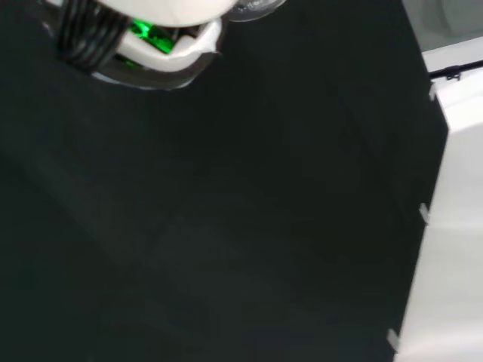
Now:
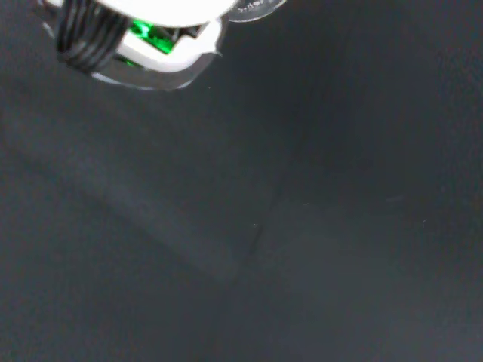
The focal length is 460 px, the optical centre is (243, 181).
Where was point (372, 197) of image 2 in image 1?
[265, 209]
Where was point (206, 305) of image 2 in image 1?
[103, 282]
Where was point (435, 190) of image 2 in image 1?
[315, 212]
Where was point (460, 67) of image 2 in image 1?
[355, 111]
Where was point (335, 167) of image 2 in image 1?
[241, 176]
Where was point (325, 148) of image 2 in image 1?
[236, 158]
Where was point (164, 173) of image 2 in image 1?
[88, 150]
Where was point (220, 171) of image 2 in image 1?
[141, 159]
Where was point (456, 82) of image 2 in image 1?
[349, 124]
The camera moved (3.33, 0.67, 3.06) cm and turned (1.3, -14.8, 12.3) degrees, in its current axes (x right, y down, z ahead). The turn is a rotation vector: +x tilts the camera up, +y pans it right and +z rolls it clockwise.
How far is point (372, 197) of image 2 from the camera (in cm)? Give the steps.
Same point in image 1: (265, 209)
Lens distortion: small
With the camera's turn undone = (265, 209) rotated by (-1.3, 14.8, -12.3) degrees = (395, 202)
Shift in x = 395 - 372 = 23 px
Pixels from centre = 395 - 243 = 152 px
Depth = (focal length * move right - pixels from centre * move ahead) / shift = (460 * 3.33 - 152 * 3.06) / 23 = (1531.8 - 465.12) / 23 = 1066.68 / 23 = 46.4 cm
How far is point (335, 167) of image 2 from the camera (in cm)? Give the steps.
Same point in image 1: (241, 176)
Lens distortion: small
With the camera's turn undone = (241, 176) rotated by (-1.3, 14.8, -12.3) degrees = (362, 174)
Shift in x = 362 - 335 = 27 px
Pixels from centre = 362 - 243 = 119 px
Depth = (focal length * move right - pixels from centre * move ahead) / shift = (460 * 3.33 - 119 * 3.06) / 27 = (1531.8 - 364.14) / 27 = 1167.66 / 27 = 43.2 cm
